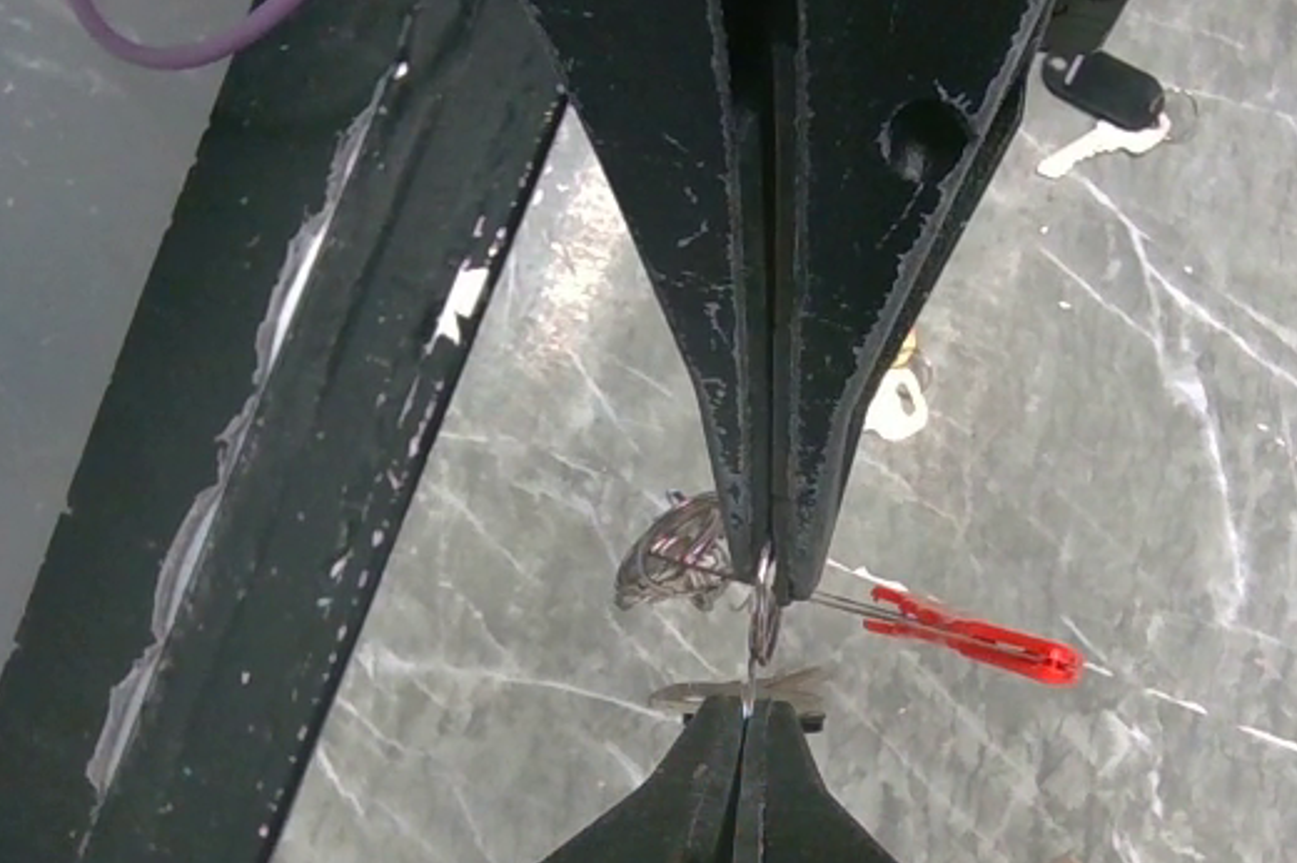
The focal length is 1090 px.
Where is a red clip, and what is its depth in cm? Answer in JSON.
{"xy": [1021, 654], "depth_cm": 42.0}
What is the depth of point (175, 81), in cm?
40.3
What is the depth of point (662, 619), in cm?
41.8
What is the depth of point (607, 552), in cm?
41.5
